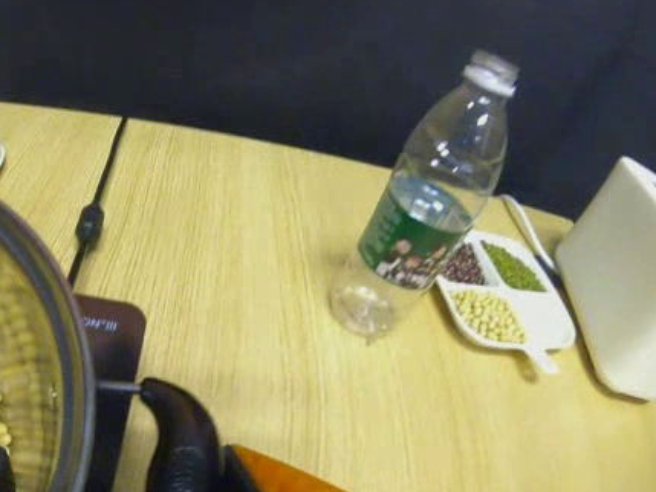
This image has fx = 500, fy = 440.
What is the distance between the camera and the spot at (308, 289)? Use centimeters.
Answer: 38.8
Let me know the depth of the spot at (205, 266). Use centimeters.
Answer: 36.4
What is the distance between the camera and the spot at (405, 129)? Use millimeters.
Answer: 660
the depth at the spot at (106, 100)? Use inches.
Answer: 21.1
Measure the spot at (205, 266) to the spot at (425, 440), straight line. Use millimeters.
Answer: 220
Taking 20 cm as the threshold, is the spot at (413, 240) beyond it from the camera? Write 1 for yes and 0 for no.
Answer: 1
